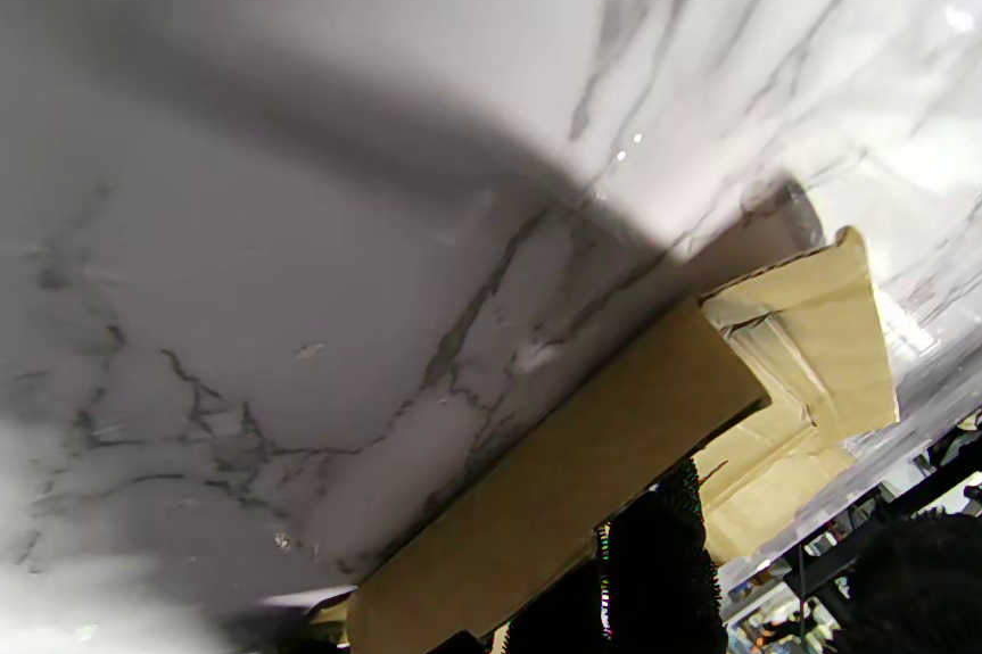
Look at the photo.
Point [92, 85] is 0.0 centimeters above the table.
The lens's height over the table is 5.5 centimeters.
